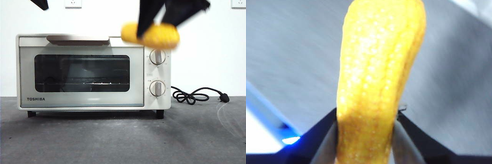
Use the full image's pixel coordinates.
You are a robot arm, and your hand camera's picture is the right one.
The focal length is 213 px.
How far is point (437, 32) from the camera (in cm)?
28.1
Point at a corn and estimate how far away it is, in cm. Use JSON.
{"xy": [378, 73], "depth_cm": 9.2}
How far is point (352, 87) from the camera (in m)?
0.096
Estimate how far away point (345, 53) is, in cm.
9.6
